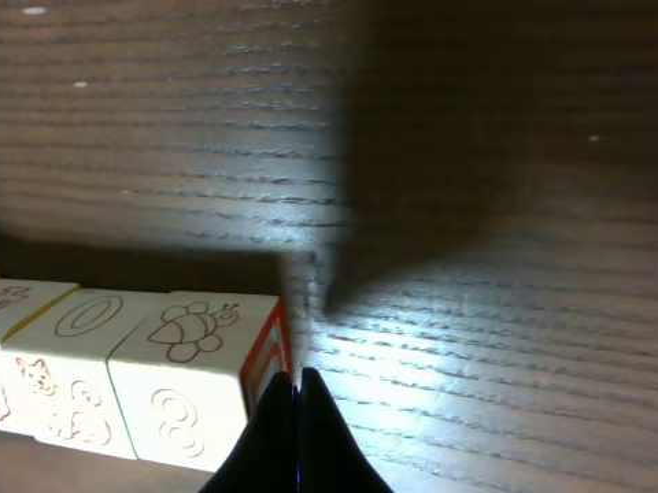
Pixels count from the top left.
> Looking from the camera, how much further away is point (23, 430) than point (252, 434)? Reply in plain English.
By about 38 millimetres.
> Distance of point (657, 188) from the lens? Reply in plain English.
About 84 millimetres from the camera.
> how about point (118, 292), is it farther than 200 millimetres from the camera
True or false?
False.
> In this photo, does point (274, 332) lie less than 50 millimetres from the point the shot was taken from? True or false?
False.
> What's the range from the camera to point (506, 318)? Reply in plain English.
I'd say 99 millimetres.
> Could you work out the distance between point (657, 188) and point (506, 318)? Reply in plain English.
Around 36 millimetres, point to point.
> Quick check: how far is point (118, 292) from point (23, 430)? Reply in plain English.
roughly 40 millimetres
